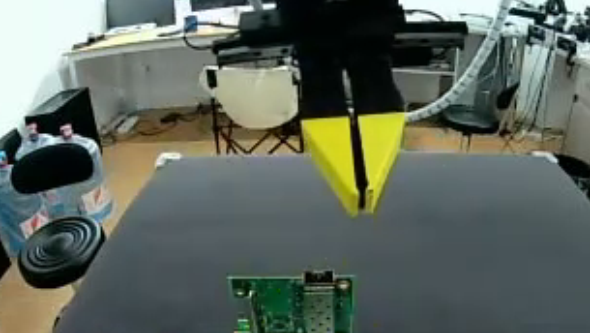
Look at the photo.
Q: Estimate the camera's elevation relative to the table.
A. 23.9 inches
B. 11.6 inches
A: B
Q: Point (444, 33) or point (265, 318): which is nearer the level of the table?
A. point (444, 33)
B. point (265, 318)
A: B
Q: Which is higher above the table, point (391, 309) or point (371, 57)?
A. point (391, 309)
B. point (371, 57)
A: B
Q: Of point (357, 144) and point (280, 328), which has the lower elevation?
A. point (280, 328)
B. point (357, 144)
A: A
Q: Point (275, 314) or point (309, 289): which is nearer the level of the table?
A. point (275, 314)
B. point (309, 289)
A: A
